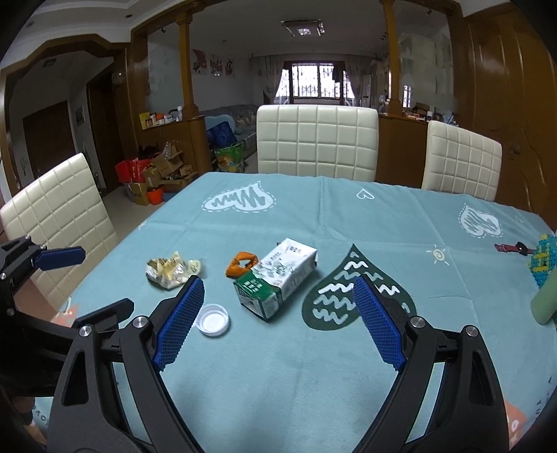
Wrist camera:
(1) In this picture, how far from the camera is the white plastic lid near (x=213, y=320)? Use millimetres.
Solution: 228 millimetres.
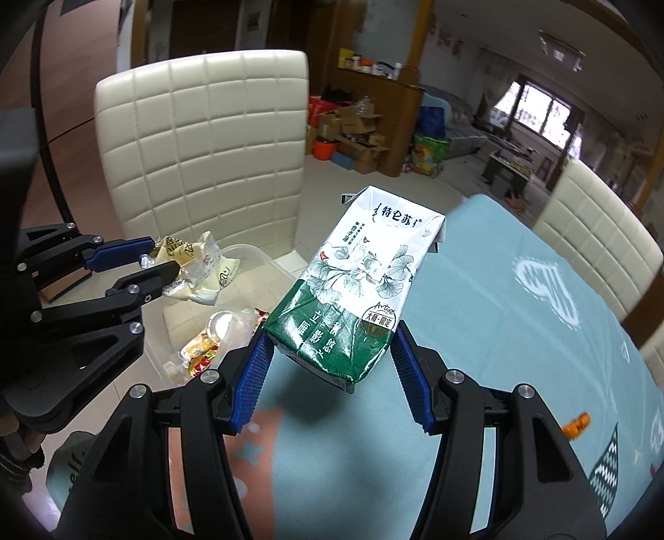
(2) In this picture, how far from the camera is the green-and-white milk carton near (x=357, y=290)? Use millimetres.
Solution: 111 millimetres.
